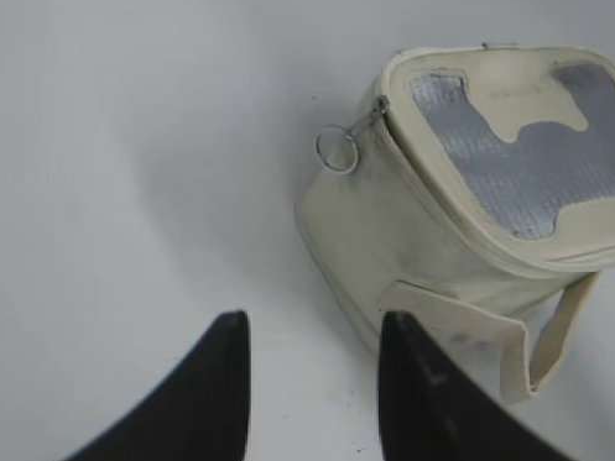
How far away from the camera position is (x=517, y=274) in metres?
0.31

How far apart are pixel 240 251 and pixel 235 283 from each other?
2.4 cm

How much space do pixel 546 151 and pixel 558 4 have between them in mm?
468

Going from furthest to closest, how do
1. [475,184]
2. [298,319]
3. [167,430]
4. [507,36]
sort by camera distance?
[507,36]
[298,319]
[475,184]
[167,430]

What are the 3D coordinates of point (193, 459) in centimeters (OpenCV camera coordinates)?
(-1.3, 2.6, 7.2)

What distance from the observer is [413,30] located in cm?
60.5

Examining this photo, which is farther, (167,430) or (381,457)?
(381,457)

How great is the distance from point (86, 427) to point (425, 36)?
471mm

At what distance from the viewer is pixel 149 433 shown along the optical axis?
78mm

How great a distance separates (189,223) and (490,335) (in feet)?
0.67

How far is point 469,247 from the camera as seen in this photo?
305 mm

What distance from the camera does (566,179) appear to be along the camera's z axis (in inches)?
13.37

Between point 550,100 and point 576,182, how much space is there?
6.2 cm

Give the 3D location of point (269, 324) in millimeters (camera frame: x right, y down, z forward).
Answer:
(-24, 60, 392)

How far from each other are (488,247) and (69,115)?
0.974 ft

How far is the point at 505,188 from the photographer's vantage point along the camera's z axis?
0.32m

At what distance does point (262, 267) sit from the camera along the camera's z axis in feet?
1.35

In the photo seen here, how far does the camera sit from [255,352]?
0.38m

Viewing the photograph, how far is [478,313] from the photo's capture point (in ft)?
1.15

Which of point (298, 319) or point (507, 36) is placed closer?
point (298, 319)

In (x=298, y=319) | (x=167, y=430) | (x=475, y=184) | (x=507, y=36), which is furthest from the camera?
(x=507, y=36)

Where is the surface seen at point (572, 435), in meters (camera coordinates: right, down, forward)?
(0.177, 0.137, 0.423)

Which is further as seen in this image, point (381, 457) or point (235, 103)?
point (235, 103)
